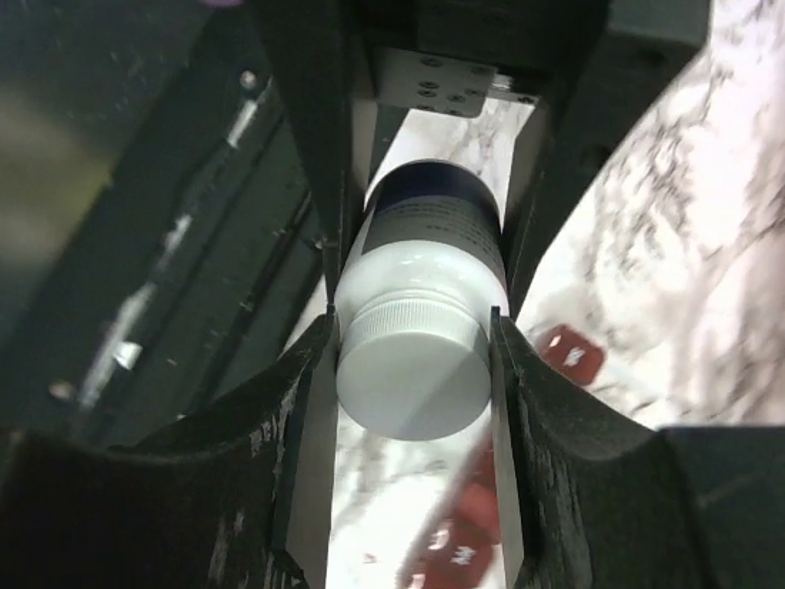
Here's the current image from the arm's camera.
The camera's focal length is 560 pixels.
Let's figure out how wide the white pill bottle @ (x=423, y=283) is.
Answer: 4.7 centimeters.
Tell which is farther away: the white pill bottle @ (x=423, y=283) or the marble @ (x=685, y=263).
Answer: The marble.
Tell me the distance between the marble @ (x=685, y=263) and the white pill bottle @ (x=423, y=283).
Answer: 33.3 centimeters.
